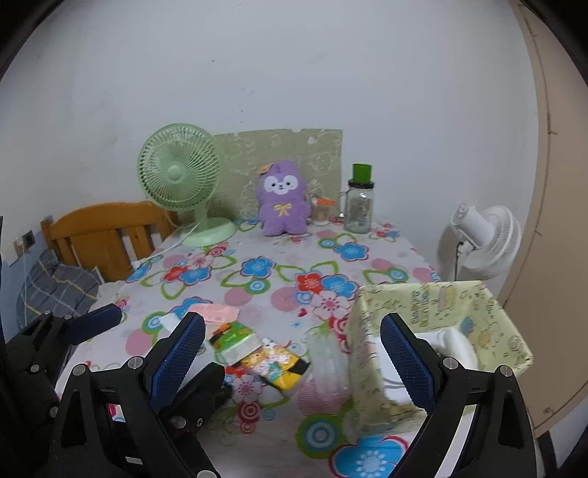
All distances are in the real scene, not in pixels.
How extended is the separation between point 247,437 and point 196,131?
54.7 centimetres

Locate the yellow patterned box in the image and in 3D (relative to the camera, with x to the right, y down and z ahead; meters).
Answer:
(434, 302), at (0.188, 0.066, 0.252)

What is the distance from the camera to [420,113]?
1.822 feet

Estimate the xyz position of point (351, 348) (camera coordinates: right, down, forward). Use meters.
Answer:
(0.072, 0.116, 0.249)

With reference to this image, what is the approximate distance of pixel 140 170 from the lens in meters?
0.428

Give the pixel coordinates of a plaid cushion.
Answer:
(59,287)

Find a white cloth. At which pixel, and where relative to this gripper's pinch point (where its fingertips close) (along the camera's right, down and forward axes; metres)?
(456, 342), offset (0.184, 0.065, 0.062)

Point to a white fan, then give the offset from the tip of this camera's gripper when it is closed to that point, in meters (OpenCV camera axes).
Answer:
(481, 235), offset (0.639, -0.091, 0.434)

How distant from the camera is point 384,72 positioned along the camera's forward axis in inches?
19.65

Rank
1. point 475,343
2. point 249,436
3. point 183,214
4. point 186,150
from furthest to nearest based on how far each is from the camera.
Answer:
point 183,214 → point 186,150 → point 475,343 → point 249,436

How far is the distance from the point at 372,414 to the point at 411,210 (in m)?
0.745

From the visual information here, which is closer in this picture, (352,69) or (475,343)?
(475,343)

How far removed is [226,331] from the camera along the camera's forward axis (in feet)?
0.918

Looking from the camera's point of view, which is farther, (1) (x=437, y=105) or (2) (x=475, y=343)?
(1) (x=437, y=105)

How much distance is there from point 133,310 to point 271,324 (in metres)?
0.277

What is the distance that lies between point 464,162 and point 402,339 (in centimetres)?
89.2

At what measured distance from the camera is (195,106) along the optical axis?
55.1 cm

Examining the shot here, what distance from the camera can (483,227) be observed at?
21.83 inches

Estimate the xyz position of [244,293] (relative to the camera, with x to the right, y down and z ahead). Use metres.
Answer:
(-0.086, 0.076, 0.405)

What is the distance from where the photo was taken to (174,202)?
1.585 ft

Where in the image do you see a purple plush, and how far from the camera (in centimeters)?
[283,200], 58.8 centimeters

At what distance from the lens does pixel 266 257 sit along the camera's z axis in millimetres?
515
